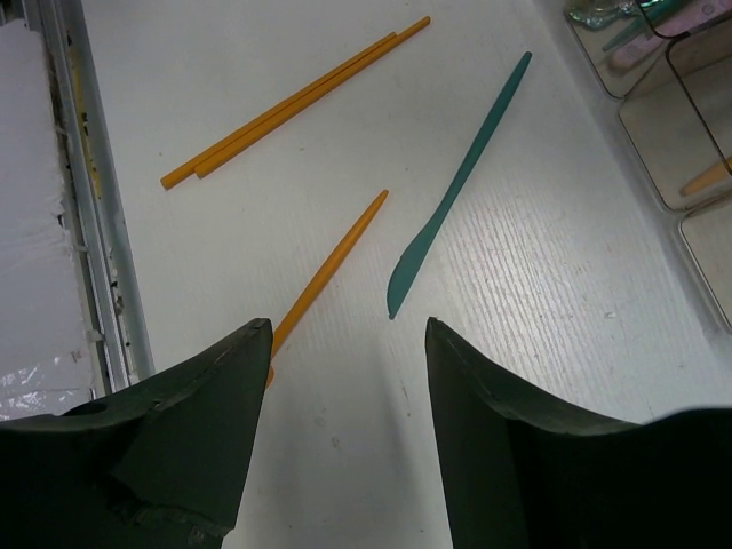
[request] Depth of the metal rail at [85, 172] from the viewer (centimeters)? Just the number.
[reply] 32.6
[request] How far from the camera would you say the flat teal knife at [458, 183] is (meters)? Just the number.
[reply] 0.281
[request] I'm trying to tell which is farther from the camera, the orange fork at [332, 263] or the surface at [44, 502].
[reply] orange fork at [332, 263]
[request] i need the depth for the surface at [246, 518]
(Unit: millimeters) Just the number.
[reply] 275
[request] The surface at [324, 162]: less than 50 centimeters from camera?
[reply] yep
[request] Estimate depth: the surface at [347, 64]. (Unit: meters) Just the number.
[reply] 0.300
